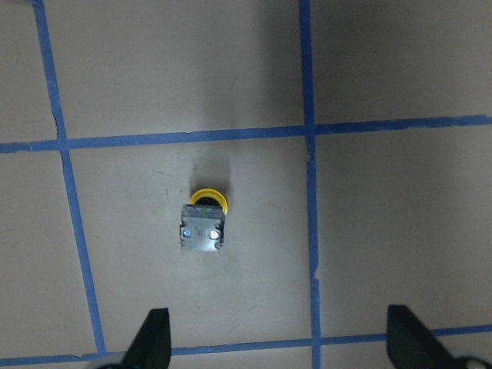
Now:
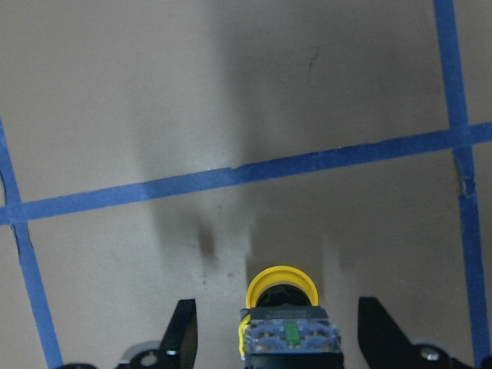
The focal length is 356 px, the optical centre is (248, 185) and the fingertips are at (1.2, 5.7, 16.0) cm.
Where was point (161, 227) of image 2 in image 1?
[145, 161]
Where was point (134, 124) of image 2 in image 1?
[134, 102]
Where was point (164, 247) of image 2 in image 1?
[146, 172]
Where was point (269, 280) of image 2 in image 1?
[203, 196]
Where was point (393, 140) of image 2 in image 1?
[274, 127]
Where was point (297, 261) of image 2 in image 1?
[217, 186]
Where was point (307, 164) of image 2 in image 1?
[228, 135]
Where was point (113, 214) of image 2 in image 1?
[119, 151]
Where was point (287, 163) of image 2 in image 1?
[217, 133]
